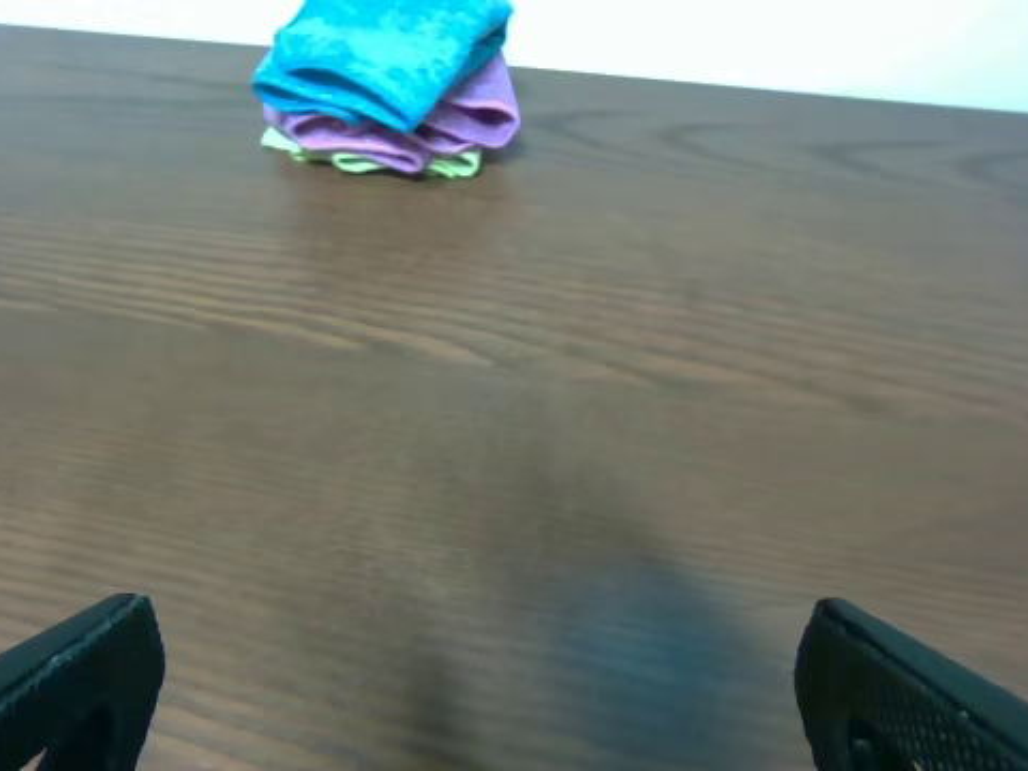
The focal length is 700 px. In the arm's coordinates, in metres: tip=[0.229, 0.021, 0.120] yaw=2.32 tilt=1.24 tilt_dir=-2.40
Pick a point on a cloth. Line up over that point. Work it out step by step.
Cloth: pixel (367, 61)
Spot straight below the gripper: below the image
Offset right in the image ≈ -0.060 m
Offset up in the image ≈ 0.354 m
Image right, in the arm's axes = (cos(yaw), sin(yaw)) = (cos(2.32), sin(2.32)) = (-0.681, 0.732)
Image up, in the arm's axes = (-sin(yaw), cos(yaw)) = (-0.732, -0.681)
Move = offset right × image right + offset up × image up = -0.060 × (-0.681, 0.732) + 0.354 × (-0.732, -0.681) = (-0.218, -0.285) m
New position = tip + move = (0.229, 0.021) + (-0.218, -0.285) = (0.011, -0.264) m
Length of the move = √((-0.218)² + (-0.285)²) = 0.359 m
Lined up before the move (within 0.02 m)? 0.359 ≥ 0.02, so no
